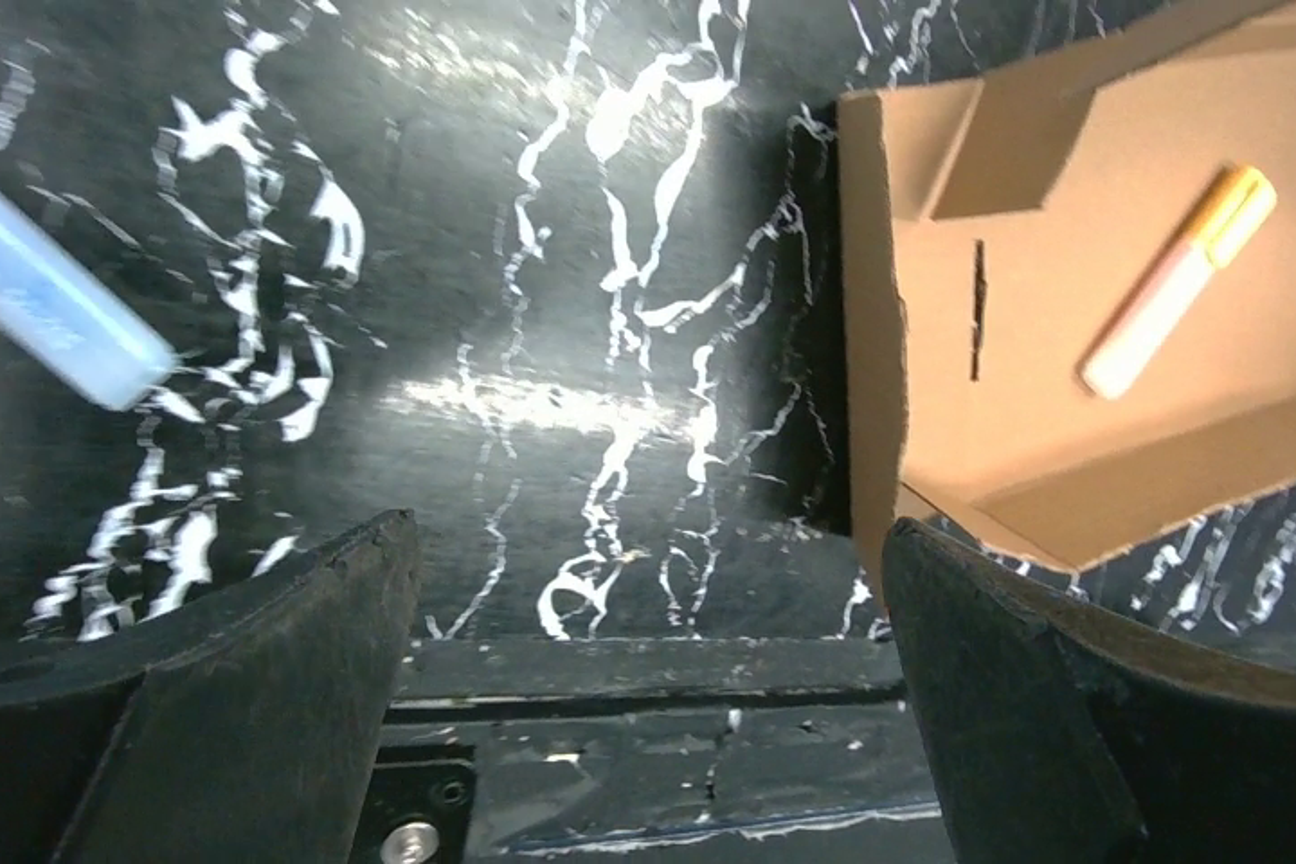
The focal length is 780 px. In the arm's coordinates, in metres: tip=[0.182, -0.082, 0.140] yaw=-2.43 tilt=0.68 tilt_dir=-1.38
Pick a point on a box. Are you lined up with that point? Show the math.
Box: at (1026, 175)
Where the gripper would land if it went straight down: (512, 388)
Error right in the picture ≈ 0.159 m
Error up in the picture ≈ 0.069 m
Picture right, in the arm's axes = (cos(yaw), sin(yaw)) = (cos(-2.43), sin(-2.43)) = (-0.757, -0.653)
Picture up, in the arm's axes = (-sin(yaw), cos(yaw)) = (0.653, -0.757)
Move = error right × picture right + error up × picture up = 0.159 × (-0.757, -0.653) + 0.069 × (0.653, -0.757) = (-0.075, -0.156) m
Target = tip + move = (0.182, -0.082) + (-0.075, -0.156) = (0.107, -0.238) m
Length of the move = √((-0.075)² + (-0.156)²) = 0.173 m
Lined up (within 0.02 m)? 0.173 ≥ 0.02, so no
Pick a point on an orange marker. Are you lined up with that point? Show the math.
Orange marker: at (1228, 216)
Where the gripper would land if it went straight down: (512, 388)
Error right in the picture ≈ 0.318 m
Error up in the picture ≈ 0.056 m
Picture right, in the arm's axes = (cos(yaw), sin(yaw)) = (cos(-2.43), sin(-2.43)) = (-0.757, -0.653)
Picture up, in the arm's axes = (-sin(yaw), cos(yaw)) = (0.653, -0.757)
Move = error right × picture right + error up × picture up = 0.318 × (-0.757, -0.653) + 0.056 × (0.653, -0.757) = (-0.204, -0.250) m
Target = tip + move = (0.182, -0.082) + (-0.204, -0.250) = (-0.022, -0.332) m
Length of the move = √((-0.204)² + (-0.250)²) = 0.323 m
Lined up (within 0.02 m)? 0.323 ≥ 0.02, so no
